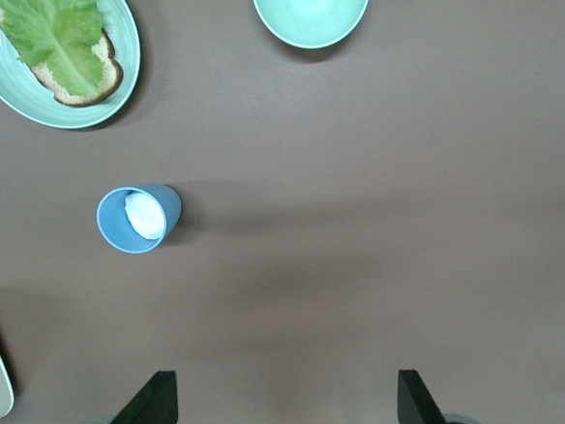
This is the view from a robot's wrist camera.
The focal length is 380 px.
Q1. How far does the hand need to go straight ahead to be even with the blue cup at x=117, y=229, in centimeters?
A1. 29.9 cm

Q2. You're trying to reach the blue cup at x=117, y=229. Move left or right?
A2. left

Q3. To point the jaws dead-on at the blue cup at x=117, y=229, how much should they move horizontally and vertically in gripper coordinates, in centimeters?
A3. 23.0 cm to the left, 4.4 cm up

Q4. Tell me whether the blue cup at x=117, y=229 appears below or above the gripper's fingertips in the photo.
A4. above

